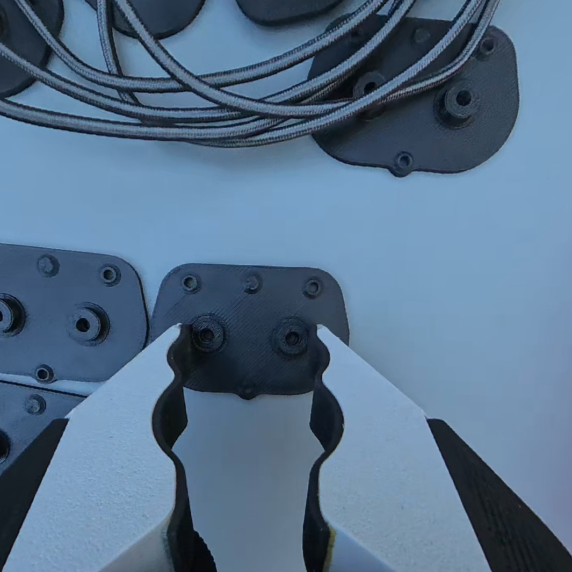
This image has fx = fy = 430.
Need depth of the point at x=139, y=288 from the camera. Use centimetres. 15.3 centimetres
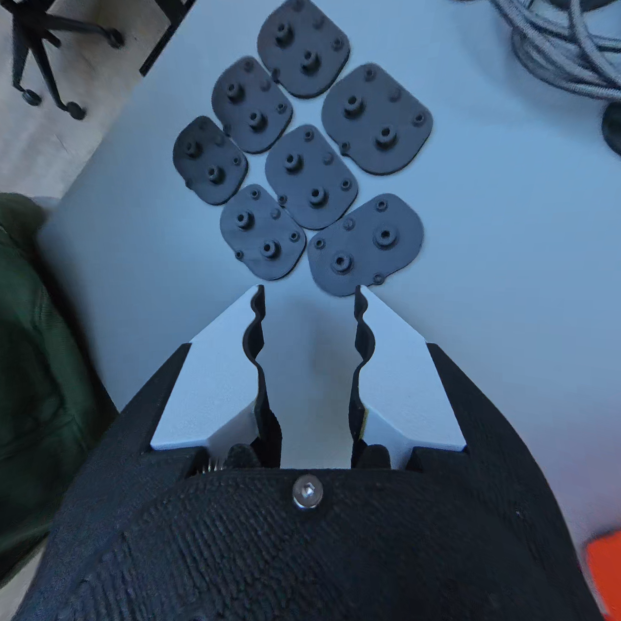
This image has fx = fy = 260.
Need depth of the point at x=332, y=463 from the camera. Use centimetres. 17.0 centimetres
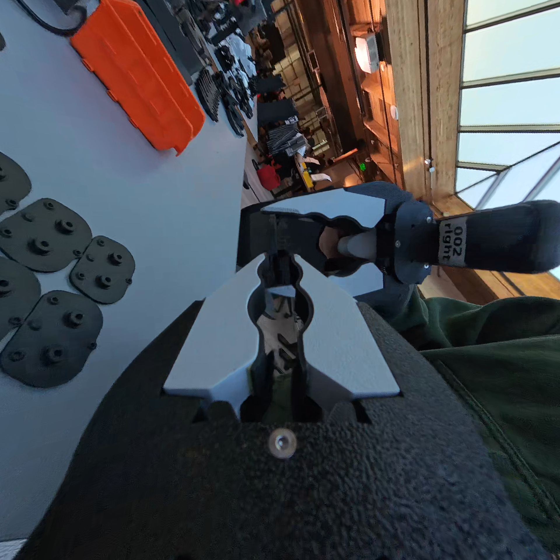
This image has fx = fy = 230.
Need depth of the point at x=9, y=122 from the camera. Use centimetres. 19.7 centimetres
